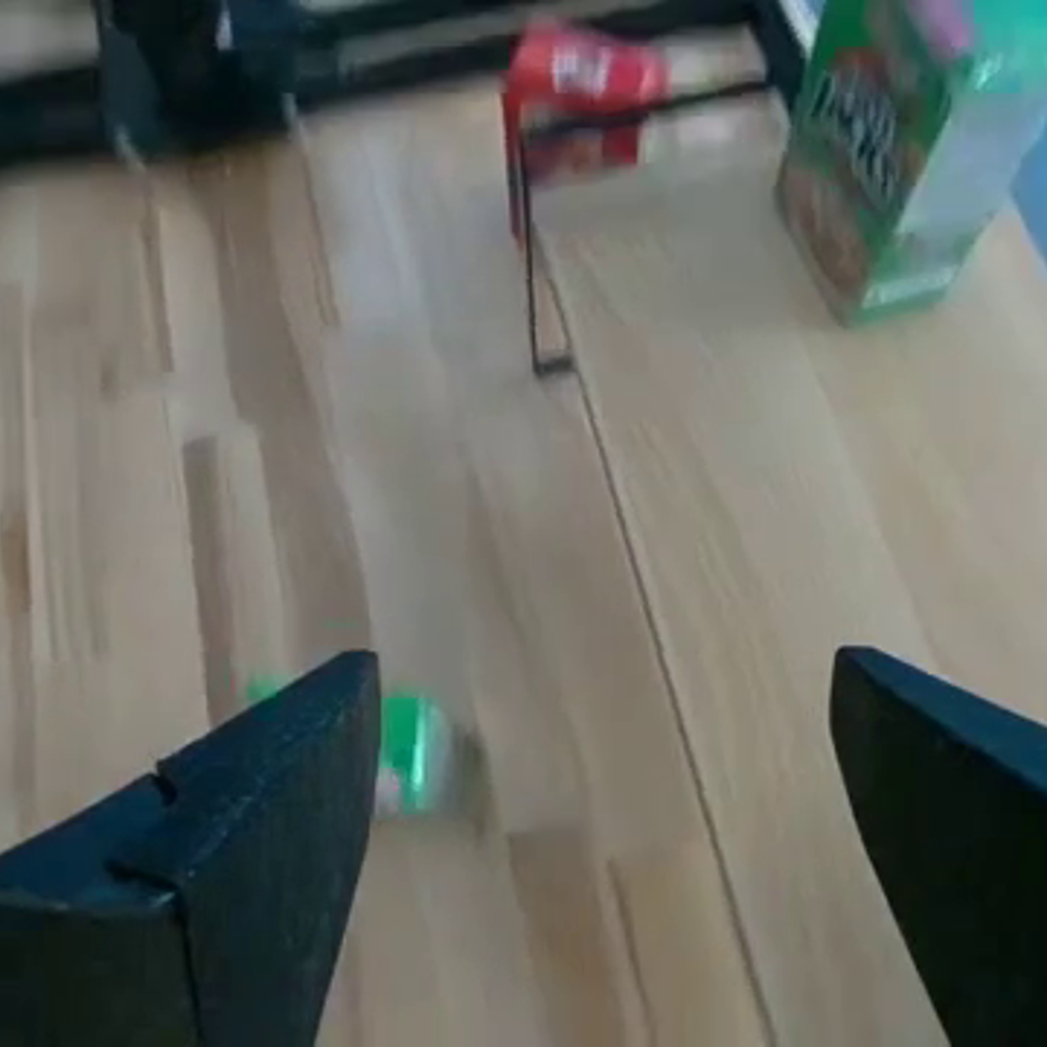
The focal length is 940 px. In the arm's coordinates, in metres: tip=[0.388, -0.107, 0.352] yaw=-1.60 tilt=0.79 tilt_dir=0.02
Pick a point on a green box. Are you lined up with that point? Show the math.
Green box: pixel (937, 74)
Going straight down, the gripper lands at: (582, 887)
Error right in the picture ~ 0.102 m
Error up in the picture ~ 0.202 m
Picture right, in the arm's axes = (cos(yaw), sin(yaw)) = (cos(-1.60), sin(-1.60)) = (-0.029, -1.000)
Picture up, in the arm's axes = (-sin(yaw), cos(yaw)) = (1.000, -0.029)
Move = error right * picture right + error up * picture up = 0.102 * (-0.029, -1.000) + 0.202 * (1.000, -0.029) = (0.199, -0.108) m
Goal = tip + move = (0.388, -0.107) + (0.199, -0.108) = (0.587, -0.215) m
Distance to move = sqrt(0.199**2 + (-0.108)**2) = 0.226 m
Lined up (within 0.02 m)? 0.226 >= 0.02, so no
